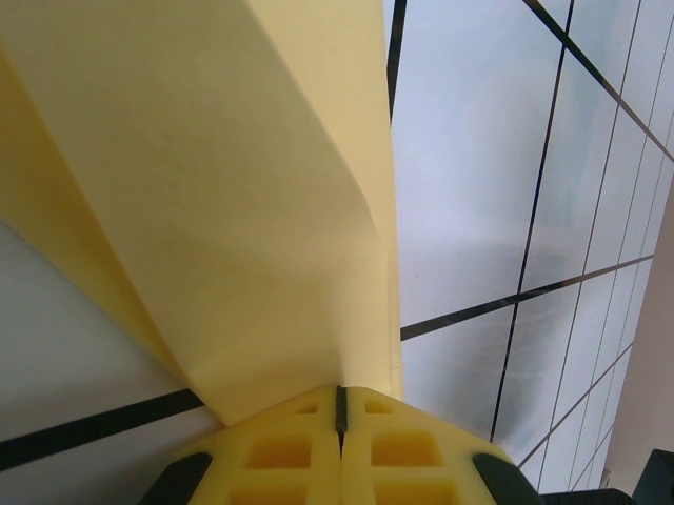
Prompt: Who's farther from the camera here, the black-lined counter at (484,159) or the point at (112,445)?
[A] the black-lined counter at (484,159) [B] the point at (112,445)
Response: A

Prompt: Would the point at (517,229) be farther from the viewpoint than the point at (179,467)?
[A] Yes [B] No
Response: A

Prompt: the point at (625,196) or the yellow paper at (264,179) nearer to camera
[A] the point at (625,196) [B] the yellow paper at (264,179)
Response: B

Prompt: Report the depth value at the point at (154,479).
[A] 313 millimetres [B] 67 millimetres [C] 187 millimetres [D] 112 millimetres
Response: B

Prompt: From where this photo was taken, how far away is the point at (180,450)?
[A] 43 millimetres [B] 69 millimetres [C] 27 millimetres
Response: B

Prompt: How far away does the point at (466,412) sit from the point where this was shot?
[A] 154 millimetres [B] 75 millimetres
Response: A

